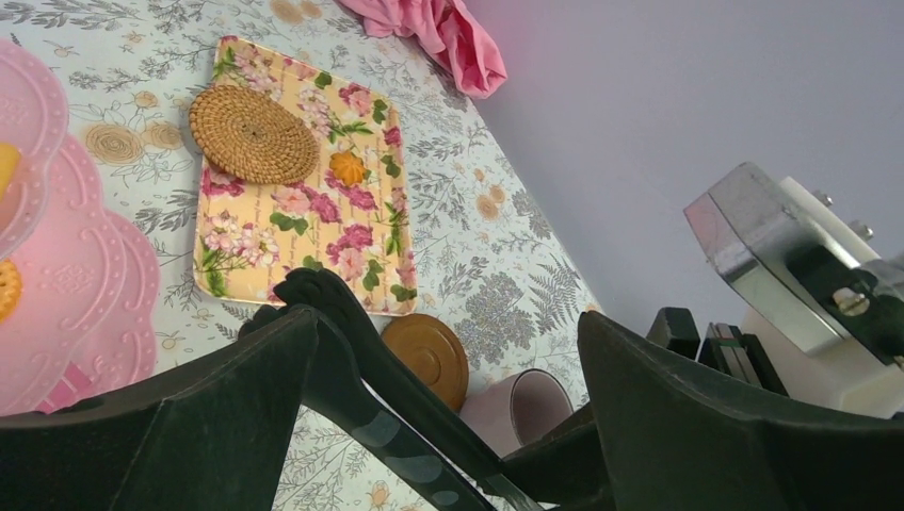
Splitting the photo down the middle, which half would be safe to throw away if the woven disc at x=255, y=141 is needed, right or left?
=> right
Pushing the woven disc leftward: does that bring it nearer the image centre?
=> no
